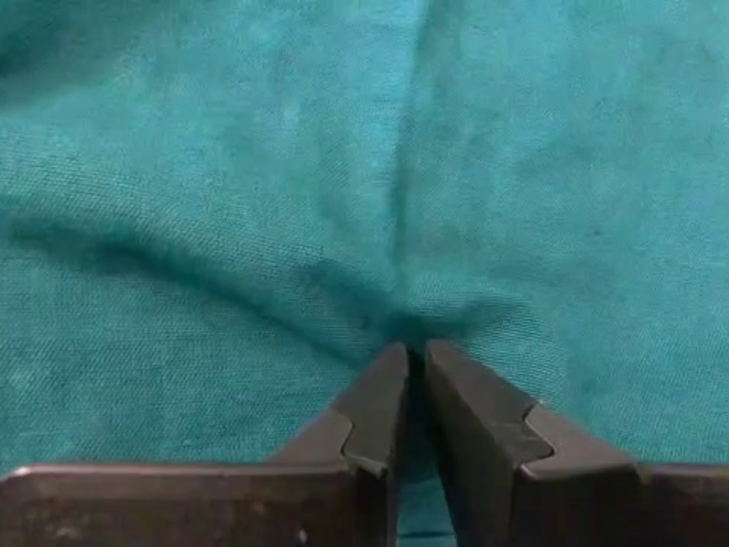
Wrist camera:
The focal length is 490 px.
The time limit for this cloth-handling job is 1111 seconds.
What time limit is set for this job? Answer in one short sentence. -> The time limit is 1111 seconds.
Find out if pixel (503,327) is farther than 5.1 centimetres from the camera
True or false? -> True.
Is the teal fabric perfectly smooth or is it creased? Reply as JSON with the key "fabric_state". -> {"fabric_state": "creased"}
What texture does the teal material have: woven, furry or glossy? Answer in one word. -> Woven
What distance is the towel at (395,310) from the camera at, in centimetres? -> 11
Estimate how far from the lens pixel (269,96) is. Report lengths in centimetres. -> 12
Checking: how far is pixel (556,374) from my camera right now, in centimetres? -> 11
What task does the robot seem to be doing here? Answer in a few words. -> Handling a piece of cloth
